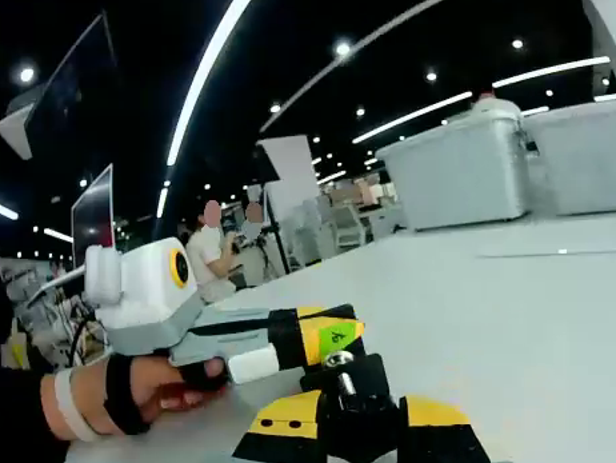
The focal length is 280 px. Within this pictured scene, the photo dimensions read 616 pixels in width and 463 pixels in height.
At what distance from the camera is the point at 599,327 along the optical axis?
0.359ft

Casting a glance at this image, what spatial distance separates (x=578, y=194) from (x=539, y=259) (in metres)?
0.350

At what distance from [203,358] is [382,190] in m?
4.381

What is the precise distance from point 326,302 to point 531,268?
11.15 inches

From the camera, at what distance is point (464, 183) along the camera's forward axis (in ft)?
2.145

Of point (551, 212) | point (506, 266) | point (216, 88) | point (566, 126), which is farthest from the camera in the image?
point (216, 88)

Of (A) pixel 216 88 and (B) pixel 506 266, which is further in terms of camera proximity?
(A) pixel 216 88

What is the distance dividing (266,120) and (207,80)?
6.459ft

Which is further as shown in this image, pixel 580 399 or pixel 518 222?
pixel 518 222

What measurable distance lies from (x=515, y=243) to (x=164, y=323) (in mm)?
493

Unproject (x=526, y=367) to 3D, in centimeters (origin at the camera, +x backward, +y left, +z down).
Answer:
(-12.0, -13.2, 8.3)

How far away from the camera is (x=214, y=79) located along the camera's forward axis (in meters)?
3.105

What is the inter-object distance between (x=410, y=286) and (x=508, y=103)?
208.1 centimetres

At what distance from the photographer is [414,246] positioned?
2.042 feet

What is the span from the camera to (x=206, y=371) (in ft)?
0.517

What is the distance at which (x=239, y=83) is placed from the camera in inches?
132.77

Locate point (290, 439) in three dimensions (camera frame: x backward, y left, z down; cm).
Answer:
(-6.8, 0.9, 6.1)

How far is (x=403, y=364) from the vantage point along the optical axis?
0.182 m

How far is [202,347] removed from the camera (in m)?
0.163

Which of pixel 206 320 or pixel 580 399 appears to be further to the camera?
pixel 206 320

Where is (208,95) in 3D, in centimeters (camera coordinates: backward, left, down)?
(-341.3, 144.2, -187.0)

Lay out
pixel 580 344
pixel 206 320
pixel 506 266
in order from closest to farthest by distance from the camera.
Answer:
1. pixel 580 344
2. pixel 206 320
3. pixel 506 266

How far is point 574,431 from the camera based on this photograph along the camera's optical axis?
58 millimetres
